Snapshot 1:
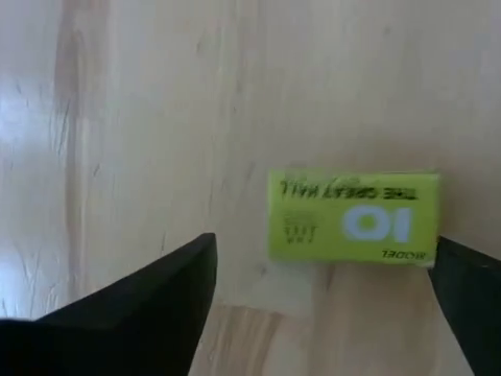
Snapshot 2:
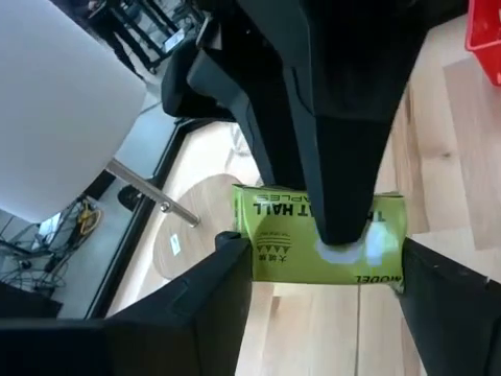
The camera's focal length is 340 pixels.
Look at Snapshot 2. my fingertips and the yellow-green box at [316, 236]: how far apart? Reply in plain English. About 1 cm straight-line.
